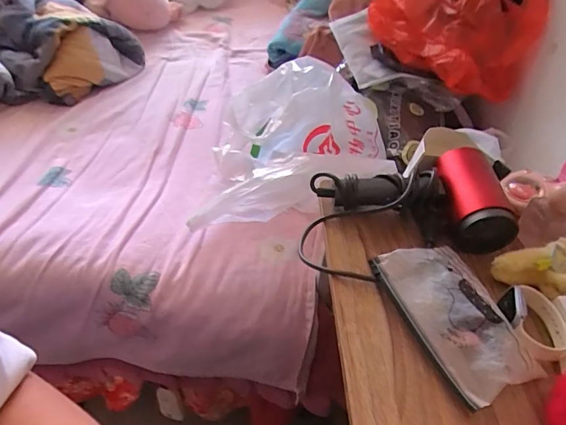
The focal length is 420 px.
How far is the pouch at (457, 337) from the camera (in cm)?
41.8
